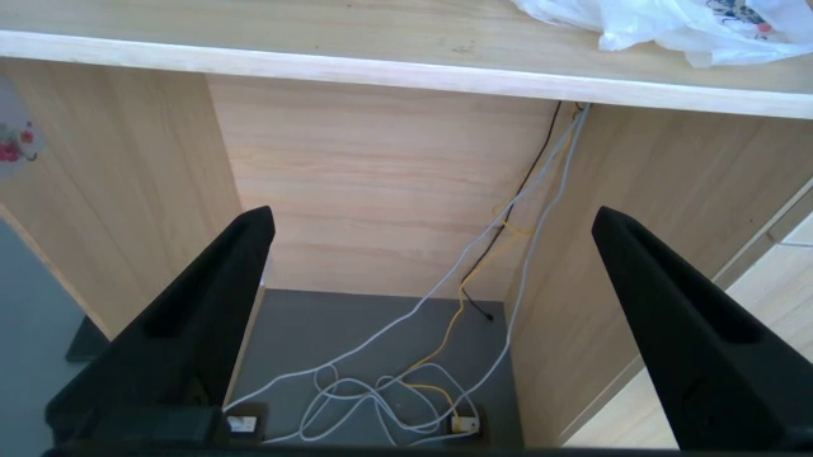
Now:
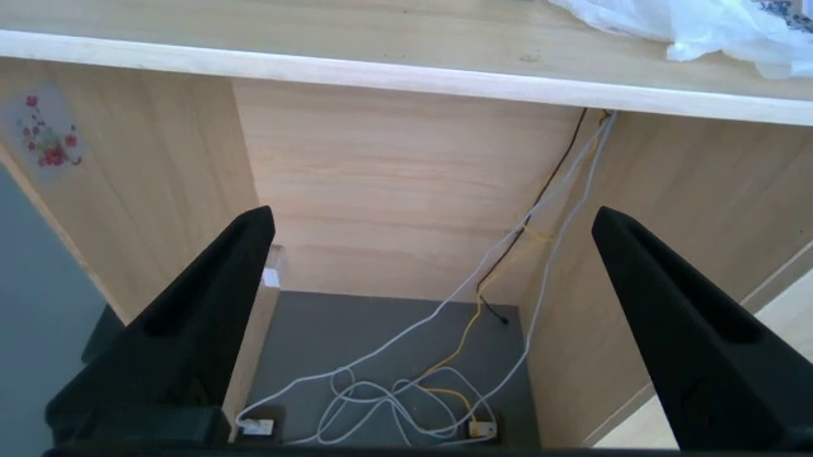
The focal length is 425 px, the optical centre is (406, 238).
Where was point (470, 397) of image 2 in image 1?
[453, 393]
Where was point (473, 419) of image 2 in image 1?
[455, 414]
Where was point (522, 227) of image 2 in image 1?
[502, 223]
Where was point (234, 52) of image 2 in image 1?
[164, 45]
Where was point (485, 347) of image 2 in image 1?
[469, 343]
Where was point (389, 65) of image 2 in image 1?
[317, 56]
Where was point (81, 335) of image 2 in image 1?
[65, 334]
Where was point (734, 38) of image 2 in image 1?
[657, 27]
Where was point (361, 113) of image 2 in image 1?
[337, 110]
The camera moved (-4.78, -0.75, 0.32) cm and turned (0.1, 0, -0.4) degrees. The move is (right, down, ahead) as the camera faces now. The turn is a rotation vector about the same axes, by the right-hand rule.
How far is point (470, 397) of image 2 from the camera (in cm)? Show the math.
In image 1: (453, 393)
Lens distortion: small
Without the rotation = (453, 393) rotated by (-0.1, 0, 0.4) degrees = (452, 394)
Shift in x = 452 − 470 = -18 px
Pixels from centre = 452 − 406 = 46 px
Depth = (focal length × move right − pixels from centre × move ahead) ÷ shift = (425 × (-4.78) − 46 × 0.32) ÷ (-18) = (-2031.5 − 14.72) ÷ (-18) = -2046.22 ÷ (-18) = 113.7 cm
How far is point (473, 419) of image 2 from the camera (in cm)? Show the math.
In image 1: (455, 414)
Lens distortion: small
Without the rotation = (455, 414) rotated by (-0.1, 0, 0.4) degrees = (454, 415)
Shift in x = 454 − 473 = -19 px
Pixels from centre = 454 − 406 = 48 px
Depth = (focal length × move right − pixels from centre × move ahead) ÷ shift = (425 × (-4.78) − 48 × 0.32) ÷ (-19) = (-2031.5 − 15.36) ÷ (-19) = -2046.86 ÷ (-19) = 107.7 cm
